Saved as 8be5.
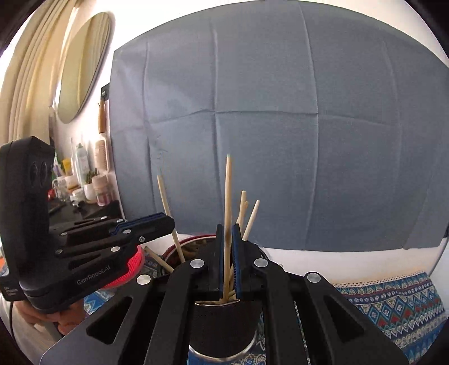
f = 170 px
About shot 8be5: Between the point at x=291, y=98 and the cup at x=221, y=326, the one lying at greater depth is the point at x=291, y=98.
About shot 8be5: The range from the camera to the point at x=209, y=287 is 67 mm.
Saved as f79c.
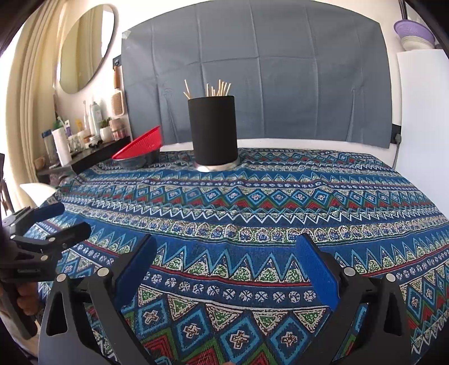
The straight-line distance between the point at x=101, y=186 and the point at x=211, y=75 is 505 mm.
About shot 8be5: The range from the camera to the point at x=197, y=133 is 360 mm.
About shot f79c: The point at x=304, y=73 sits 459 mm from the camera.
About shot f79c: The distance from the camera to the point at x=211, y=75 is 526 mm.
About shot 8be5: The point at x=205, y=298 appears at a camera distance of 66 mm.
